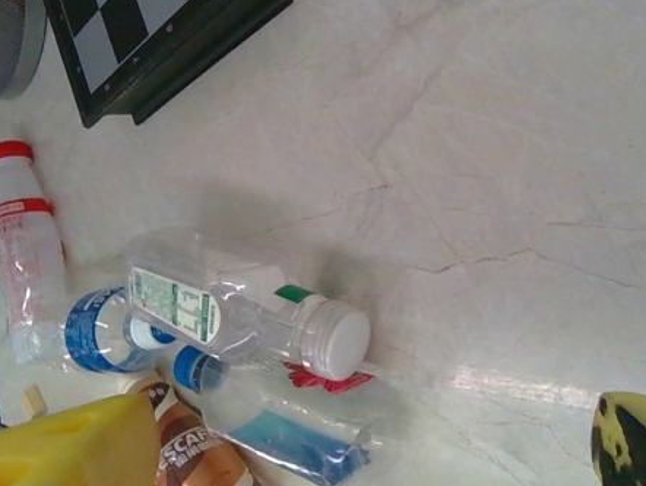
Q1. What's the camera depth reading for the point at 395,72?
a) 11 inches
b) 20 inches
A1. a

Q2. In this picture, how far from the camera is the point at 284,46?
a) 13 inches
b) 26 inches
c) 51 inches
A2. a

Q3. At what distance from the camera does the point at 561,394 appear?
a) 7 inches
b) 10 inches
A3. b

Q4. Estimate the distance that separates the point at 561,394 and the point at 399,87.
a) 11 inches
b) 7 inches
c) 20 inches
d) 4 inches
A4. b

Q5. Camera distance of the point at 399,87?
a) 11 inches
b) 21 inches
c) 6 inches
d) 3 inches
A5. a

